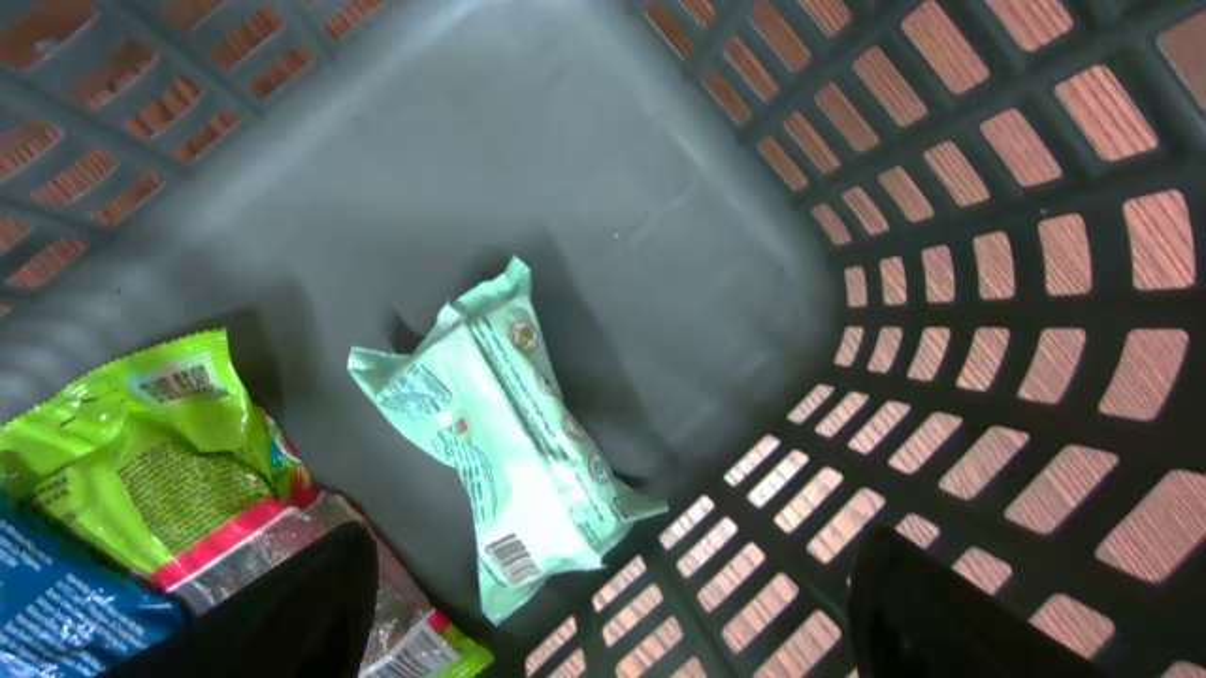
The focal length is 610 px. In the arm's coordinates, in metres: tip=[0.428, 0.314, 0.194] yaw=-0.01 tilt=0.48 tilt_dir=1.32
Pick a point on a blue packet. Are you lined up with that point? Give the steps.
Blue packet: at (81, 618)
Going straight down, the gripper lands at: (559, 436)
Error right in the picture: about -0.165 m
Error up in the picture: about -0.064 m
Picture right, in the arm's axes = (cos(yaw), sin(yaw)) = (cos(-0.01), sin(-0.01)) = (1.000, -0.010)
Picture up, in the arm's axes = (-sin(yaw), cos(yaw)) = (0.010, 1.000)
Move = error right * picture right + error up * picture up = -0.165 * (1.000, -0.010) + (-0.064) * (0.010, 1.000) = (-0.166, -0.062) m
Goal = tip + move = (0.428, 0.314) + (-0.166, -0.062) = (0.262, 0.252) m
Length of the move = sqrt((-0.166)^2 + (-0.062)^2) = 0.177 m
Lined up (within 0.02 m)? 0.177 >= 0.02, so no
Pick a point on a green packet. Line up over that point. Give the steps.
Green packet: at (466, 396)
Going straight down, the gripper lands at: (559, 436)
Error right in the picture: about -0.034 m
Error up in the picture: about 0.014 m
Picture right, in the arm's axes = (cos(yaw), sin(yaw)) = (cos(-0.01), sin(-0.01)) = (1.000, -0.010)
Picture up, in the arm's axes = (-sin(yaw), cos(yaw)) = (0.010, 1.000)
Move = error right * picture right + error up * picture up = -0.034 * (1.000, -0.010) + 0.014 * (0.010, 1.000) = (-0.034, 0.014) m
Goal = tip + move = (0.428, 0.314) + (-0.034, 0.014) = (0.394, 0.328) m
Length of the move = sqrt((-0.034)^2 + 0.014^2) = 0.037 m
Lined up before moving (within 0.02 m)? 0.037 >= 0.02, so no
